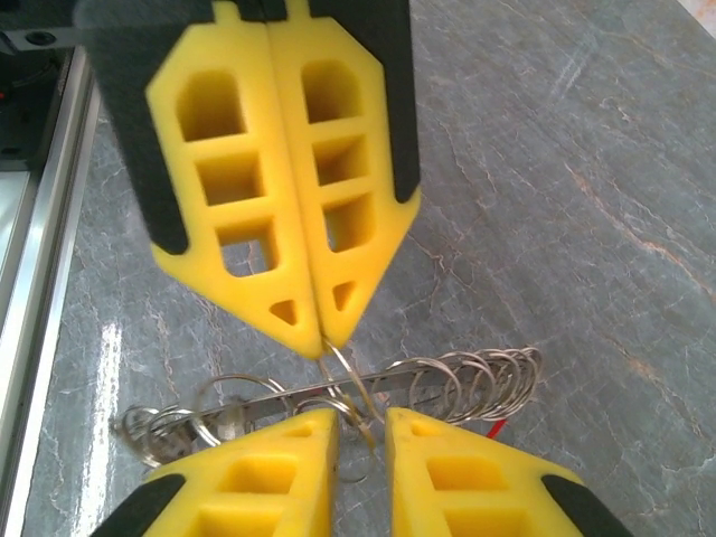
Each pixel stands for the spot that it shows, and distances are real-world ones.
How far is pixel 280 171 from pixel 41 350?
0.802 ft

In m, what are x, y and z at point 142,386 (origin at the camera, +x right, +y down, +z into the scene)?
(-0.121, 0.067, 0.240)

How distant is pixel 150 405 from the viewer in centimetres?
23.5

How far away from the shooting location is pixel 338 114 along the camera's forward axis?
88mm

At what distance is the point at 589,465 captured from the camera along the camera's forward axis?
0.251 meters

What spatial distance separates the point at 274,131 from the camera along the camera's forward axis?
0.075 metres

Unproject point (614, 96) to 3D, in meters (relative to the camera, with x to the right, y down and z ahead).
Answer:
(0.265, -0.176, 0.455)

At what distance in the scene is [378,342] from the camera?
0.273 metres

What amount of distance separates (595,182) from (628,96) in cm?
15.3

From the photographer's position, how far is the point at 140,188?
0.070 m

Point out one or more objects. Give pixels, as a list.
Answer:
- keyring [479, 377]

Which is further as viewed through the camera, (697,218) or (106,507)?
(697,218)

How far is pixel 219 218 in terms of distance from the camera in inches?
2.98

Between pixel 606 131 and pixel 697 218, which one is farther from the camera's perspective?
pixel 606 131

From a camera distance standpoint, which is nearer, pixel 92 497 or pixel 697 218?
pixel 92 497

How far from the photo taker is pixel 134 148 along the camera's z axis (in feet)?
0.223

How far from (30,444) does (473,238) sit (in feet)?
0.969

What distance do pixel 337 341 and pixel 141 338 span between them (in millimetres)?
206
